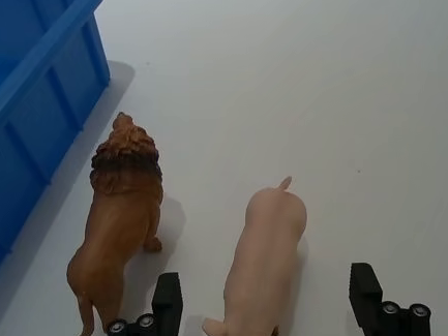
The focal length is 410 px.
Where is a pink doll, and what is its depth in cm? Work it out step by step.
Position in the image: (268, 239)
Edges: (230, 267), (293, 282)
Size in pixels = √((293 - 230)² + (282 - 267)²) = 65 px
Real size ≈ 2.9 cm
Distance = focal length · real size / size in pixels = 410 · 2.9 / 65 = 18.3 cm
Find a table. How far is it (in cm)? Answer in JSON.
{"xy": [441, 84], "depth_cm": 32.5}
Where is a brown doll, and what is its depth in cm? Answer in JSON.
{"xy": [120, 227], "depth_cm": 17.9}
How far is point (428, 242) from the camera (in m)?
0.237
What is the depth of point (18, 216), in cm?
22.6
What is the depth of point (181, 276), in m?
0.220
